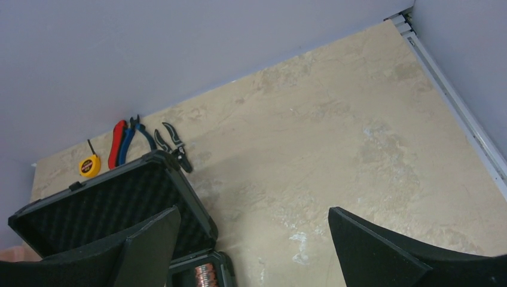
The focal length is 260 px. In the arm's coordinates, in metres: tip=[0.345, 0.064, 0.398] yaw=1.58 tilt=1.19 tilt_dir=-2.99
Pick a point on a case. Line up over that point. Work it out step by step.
Case: at (104, 203)
Spot straight below the gripper: (325, 247)
Offset right in the picture ≈ -0.365 m
Offset up in the picture ≈ 0.075 m
Picture right, in the arm's axes = (cos(yaw), sin(yaw)) = (cos(1.58), sin(1.58)) = (-0.009, 1.000)
Picture up, in the arm's axes = (-sin(yaw), cos(yaw)) = (-1.000, -0.009)
Move = offset right × picture right + offset up × picture up = -0.365 × (-0.009, 1.000) + 0.075 × (-1.000, -0.009) = (-0.072, -0.366) m
Target = tip + move = (0.345, 0.064) + (-0.072, -0.366) = (0.273, -0.302) m
Distance to move = √((-0.072)² + (-0.366)²) = 0.373 m
Lined up to begin with (within 0.02 m)? 0.373 ≥ 0.02, so no
